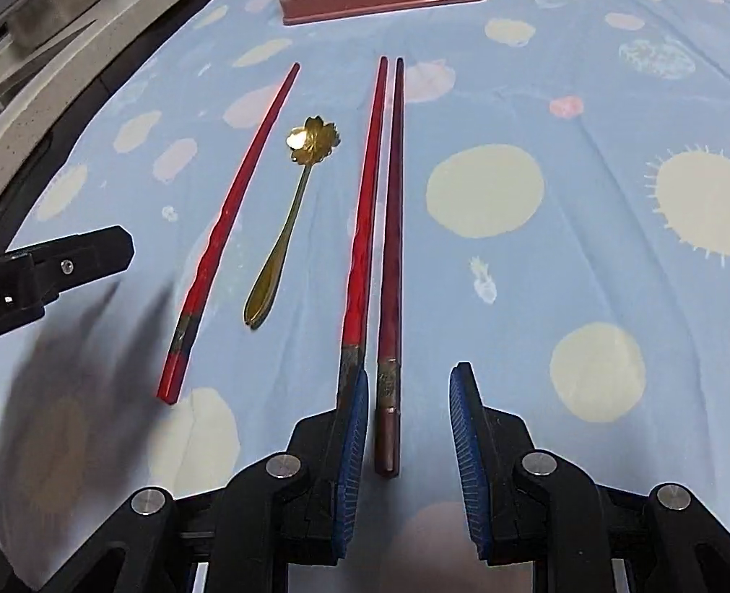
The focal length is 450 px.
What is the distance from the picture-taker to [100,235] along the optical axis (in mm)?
155

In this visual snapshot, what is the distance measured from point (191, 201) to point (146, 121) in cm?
14.4

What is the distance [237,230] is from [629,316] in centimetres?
17.6

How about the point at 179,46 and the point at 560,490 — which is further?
the point at 179,46

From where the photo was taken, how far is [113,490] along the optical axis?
6.13 inches

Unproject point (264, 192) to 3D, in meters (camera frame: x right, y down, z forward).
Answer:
(-0.052, -0.052, 0.221)

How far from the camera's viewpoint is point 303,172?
0.221 meters

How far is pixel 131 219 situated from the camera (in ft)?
0.812

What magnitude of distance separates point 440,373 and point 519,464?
2.91 inches

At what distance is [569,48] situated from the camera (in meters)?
0.224

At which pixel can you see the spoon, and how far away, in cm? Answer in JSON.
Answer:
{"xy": [297, 211], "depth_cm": 20.7}

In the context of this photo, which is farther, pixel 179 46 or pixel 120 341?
pixel 179 46

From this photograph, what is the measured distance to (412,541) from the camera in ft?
0.397

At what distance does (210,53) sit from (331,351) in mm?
341

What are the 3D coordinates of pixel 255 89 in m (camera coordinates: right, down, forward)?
(-0.080, -0.145, 0.287)

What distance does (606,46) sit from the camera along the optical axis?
218mm

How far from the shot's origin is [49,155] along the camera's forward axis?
0.370 metres

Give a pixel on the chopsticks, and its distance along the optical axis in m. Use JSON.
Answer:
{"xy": [365, 211], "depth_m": 0.194}

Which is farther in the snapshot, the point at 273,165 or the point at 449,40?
the point at 449,40
